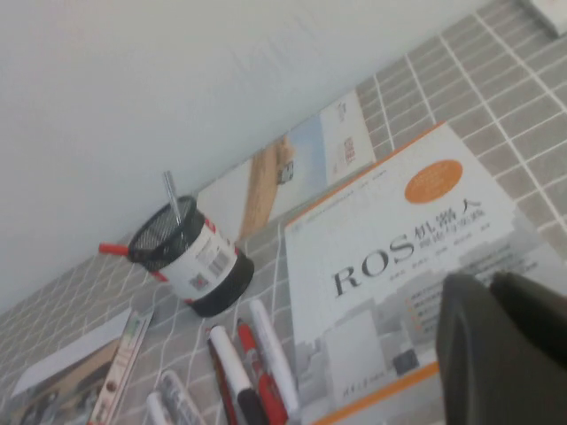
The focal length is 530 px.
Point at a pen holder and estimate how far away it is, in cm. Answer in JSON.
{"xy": [188, 258], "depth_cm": 51.4}
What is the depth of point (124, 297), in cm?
71.4
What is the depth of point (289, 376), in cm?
39.9
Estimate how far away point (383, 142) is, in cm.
57.8
